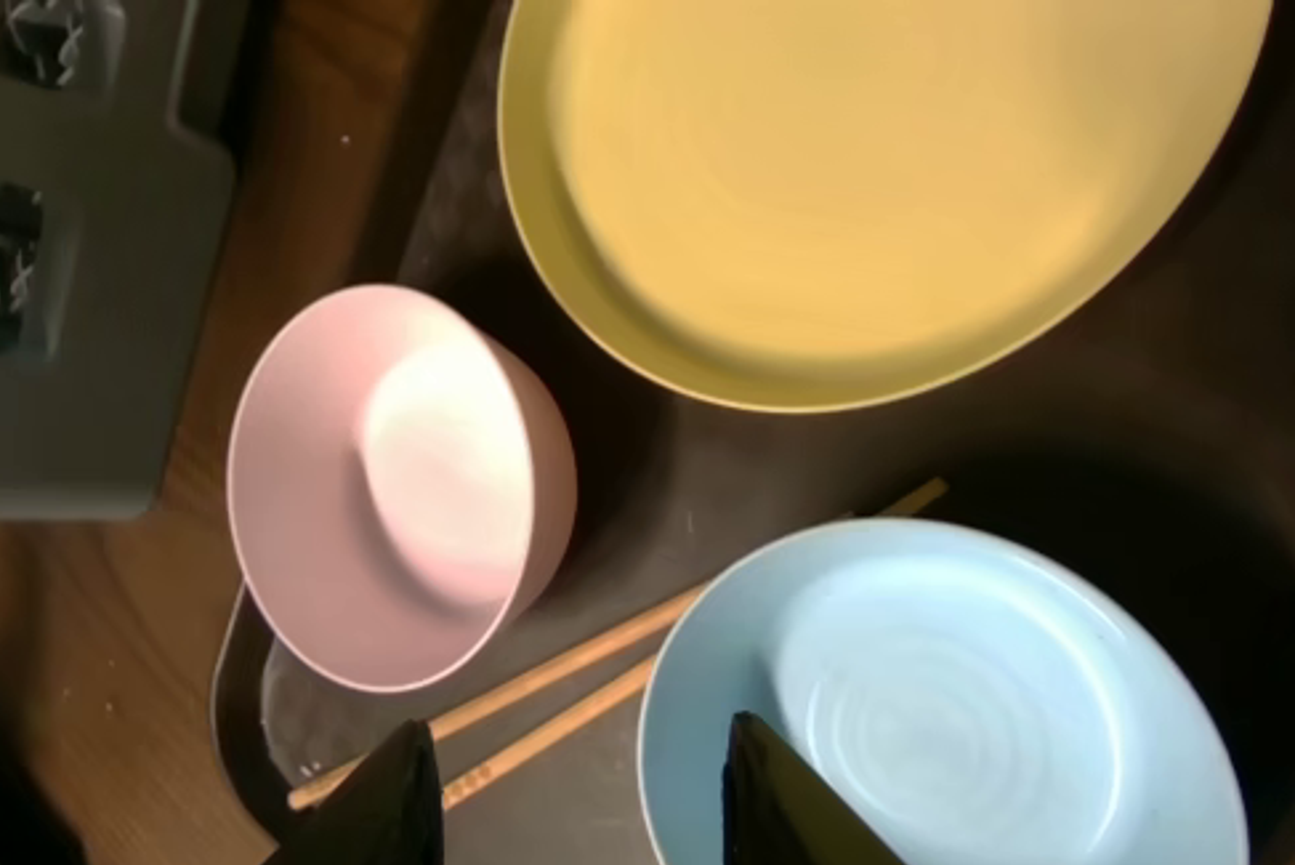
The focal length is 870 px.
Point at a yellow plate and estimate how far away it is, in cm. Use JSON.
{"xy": [833, 184], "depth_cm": 23.1}
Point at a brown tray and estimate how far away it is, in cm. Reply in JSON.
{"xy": [1184, 448], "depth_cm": 19.5}
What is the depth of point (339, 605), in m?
0.29
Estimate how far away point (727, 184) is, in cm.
24.5
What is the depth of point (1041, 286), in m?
0.20
